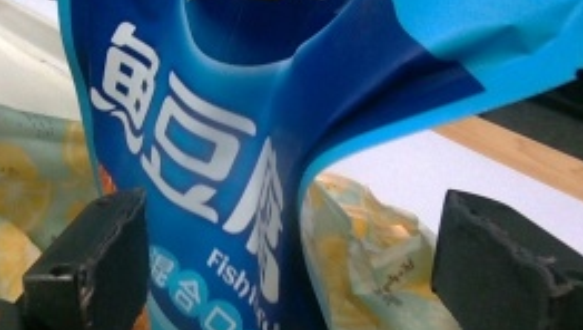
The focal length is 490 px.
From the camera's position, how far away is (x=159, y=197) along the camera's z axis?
156mm

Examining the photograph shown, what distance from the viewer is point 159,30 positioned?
0.509 ft

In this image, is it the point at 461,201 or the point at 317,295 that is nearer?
the point at 461,201

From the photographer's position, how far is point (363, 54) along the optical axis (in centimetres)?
10.7

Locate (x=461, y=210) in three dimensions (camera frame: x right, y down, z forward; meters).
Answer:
(0.031, 0.009, 0.093)

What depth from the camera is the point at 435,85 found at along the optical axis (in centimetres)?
9.7

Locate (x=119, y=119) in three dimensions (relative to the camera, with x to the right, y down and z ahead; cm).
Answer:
(-6.4, -1.7, 17.7)

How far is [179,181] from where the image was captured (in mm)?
150

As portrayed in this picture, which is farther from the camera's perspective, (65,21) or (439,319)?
(439,319)

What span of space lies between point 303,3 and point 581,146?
172.1 cm

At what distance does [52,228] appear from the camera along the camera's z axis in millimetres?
238

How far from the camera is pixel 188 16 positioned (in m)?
0.143

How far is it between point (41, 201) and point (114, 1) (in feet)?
0.391

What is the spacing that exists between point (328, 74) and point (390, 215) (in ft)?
0.547

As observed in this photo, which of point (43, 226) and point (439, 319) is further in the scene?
point (43, 226)

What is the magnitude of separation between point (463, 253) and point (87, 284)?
66 mm

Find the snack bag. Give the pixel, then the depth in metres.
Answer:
[263,101], 0.135 metres

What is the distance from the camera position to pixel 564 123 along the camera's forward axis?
1688mm
